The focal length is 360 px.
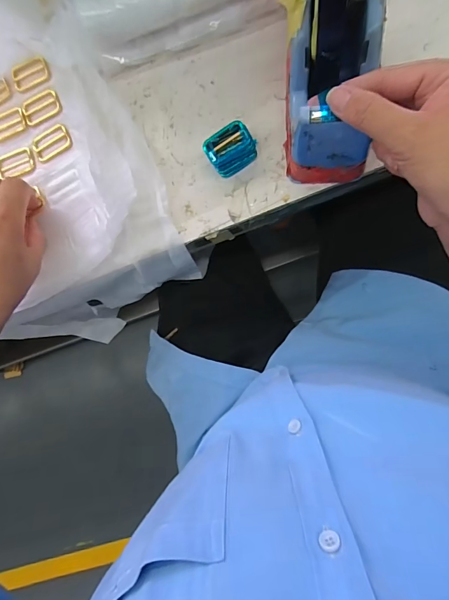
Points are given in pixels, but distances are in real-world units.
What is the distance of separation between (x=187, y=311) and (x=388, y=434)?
32.2cm

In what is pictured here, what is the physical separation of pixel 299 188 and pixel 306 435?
0.231m

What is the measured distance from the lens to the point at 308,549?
0.186 meters

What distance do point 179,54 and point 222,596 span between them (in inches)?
18.11

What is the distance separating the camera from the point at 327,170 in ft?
1.069

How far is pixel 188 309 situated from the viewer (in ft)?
1.672

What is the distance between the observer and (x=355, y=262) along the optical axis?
507mm

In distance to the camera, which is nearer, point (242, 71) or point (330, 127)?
point (330, 127)

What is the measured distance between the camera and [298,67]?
0.972 ft

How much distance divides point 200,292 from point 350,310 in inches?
8.06

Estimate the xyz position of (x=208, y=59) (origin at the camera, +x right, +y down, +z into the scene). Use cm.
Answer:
(-1.6, -25.4, 37.6)

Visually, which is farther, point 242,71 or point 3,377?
point 3,377

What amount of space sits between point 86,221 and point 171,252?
0.312 ft

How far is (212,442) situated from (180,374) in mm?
188

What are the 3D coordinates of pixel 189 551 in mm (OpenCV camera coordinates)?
(-19, 137, 194)

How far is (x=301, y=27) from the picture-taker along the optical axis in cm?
27.9

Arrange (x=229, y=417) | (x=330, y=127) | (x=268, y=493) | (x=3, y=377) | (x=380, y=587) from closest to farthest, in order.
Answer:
(x=380, y=587) < (x=268, y=493) < (x=330, y=127) < (x=229, y=417) < (x=3, y=377)

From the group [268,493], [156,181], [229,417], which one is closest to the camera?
[268,493]

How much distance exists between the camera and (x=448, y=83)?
0.226m

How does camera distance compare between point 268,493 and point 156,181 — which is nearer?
point 268,493

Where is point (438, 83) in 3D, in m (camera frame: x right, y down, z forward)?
(0.139, -0.141, 0.231)

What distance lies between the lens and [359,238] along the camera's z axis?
1.629 feet

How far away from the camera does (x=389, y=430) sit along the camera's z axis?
247 mm
